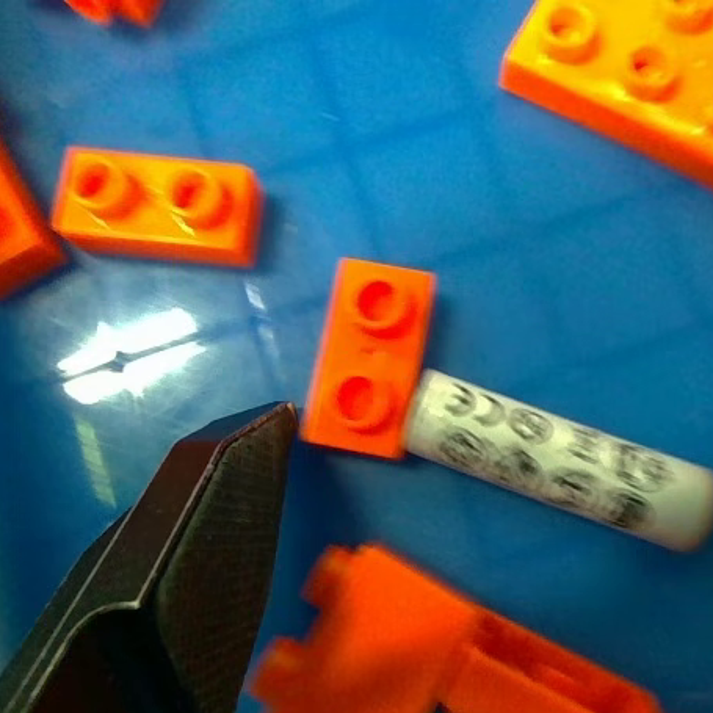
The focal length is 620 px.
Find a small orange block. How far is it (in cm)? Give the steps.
Pixel: (369, 356)
Endpoints: (349, 450), (391, 265)
Apparent span = sqrt((391 - 349)^2 + (450 - 265)^2) = 190 px
Actual span: about 3.1 cm
Depth = focal length * actual span / apparent span = 620 * 3.1 / 190 = 10.1 cm
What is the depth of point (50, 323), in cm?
10.7
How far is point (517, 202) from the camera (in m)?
0.114
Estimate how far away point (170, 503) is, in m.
0.068
